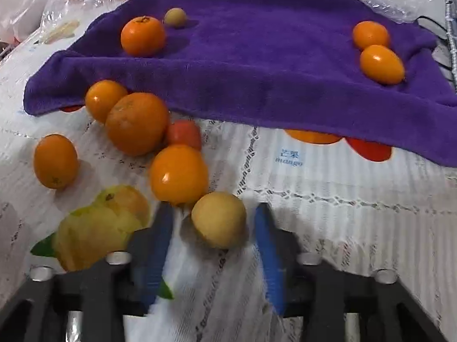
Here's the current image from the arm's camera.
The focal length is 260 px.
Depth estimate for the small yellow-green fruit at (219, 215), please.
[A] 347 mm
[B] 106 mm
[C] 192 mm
[B] 106 mm
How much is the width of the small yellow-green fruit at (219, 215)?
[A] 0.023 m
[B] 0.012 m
[A] 0.023 m
